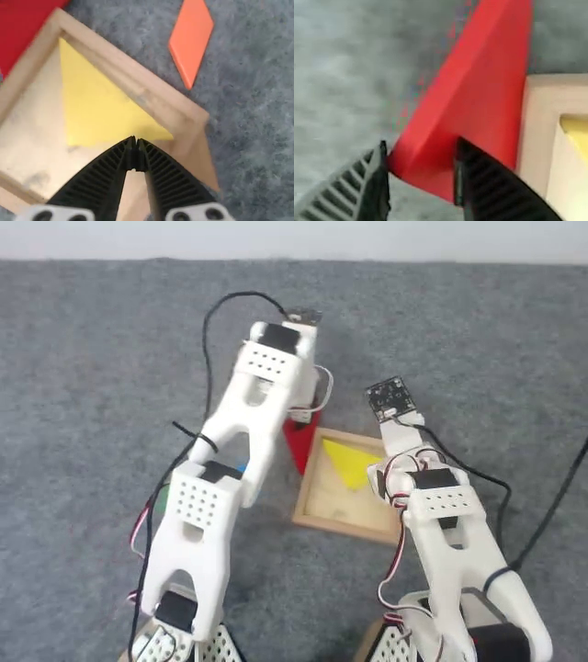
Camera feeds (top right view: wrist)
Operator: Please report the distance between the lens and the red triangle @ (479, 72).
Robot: 0.121 m
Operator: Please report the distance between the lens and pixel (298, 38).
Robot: 0.132 m
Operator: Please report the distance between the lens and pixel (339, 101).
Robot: 0.141 m
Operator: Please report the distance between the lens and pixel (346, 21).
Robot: 0.129 m
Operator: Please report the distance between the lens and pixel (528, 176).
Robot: 0.151 m
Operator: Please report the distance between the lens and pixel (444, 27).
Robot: 0.131 m
